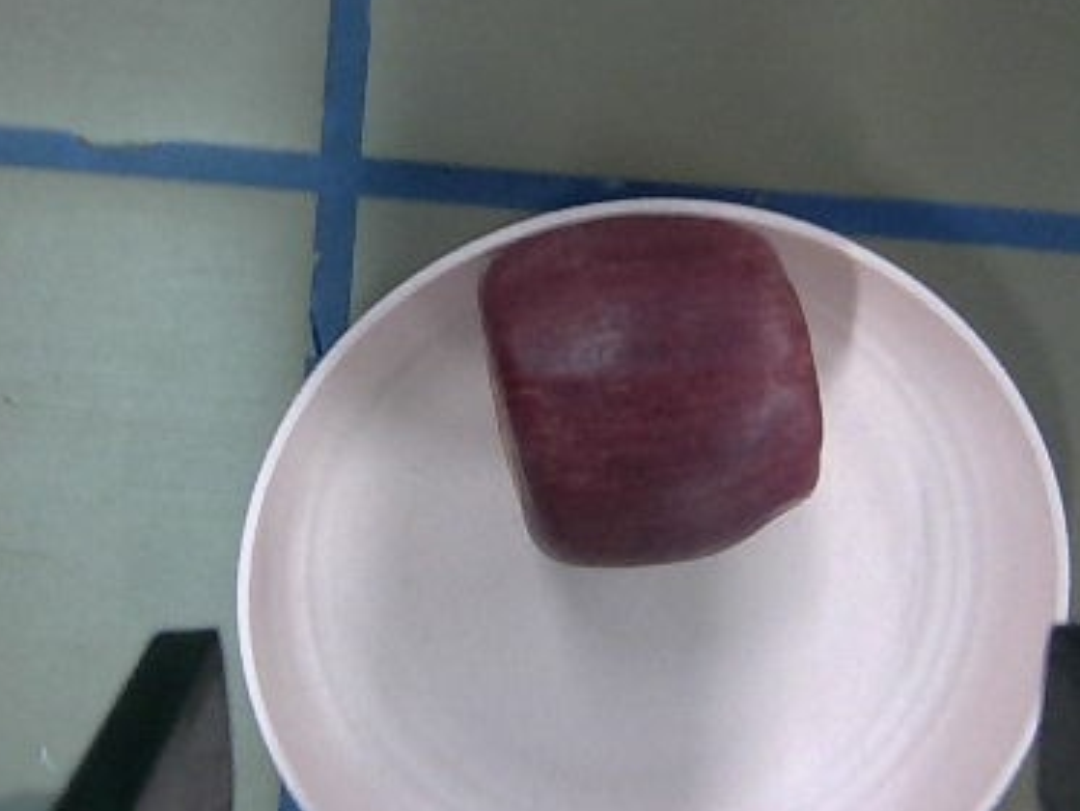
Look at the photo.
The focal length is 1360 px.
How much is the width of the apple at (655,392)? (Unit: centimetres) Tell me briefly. Just about 6.3 centimeters.
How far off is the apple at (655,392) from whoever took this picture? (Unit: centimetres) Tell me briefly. 25.5 centimeters or so.
